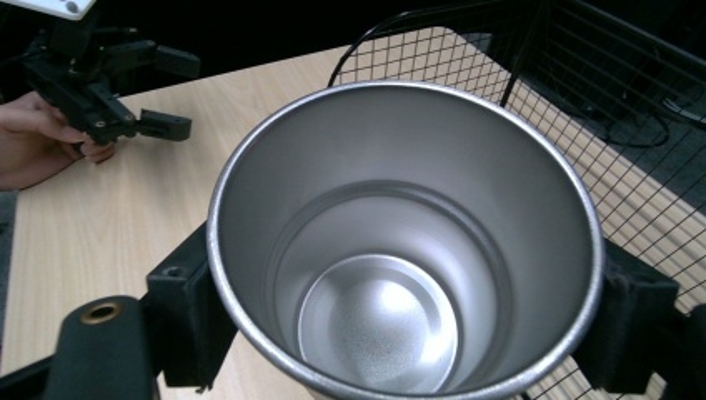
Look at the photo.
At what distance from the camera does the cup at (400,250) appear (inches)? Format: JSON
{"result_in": 5}
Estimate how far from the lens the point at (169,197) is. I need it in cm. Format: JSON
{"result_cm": 36}
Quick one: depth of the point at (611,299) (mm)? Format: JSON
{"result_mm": 65}
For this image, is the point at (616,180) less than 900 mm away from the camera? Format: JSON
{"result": true}
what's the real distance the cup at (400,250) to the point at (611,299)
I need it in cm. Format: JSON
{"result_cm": 6}
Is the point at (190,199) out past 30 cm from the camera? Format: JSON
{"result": true}
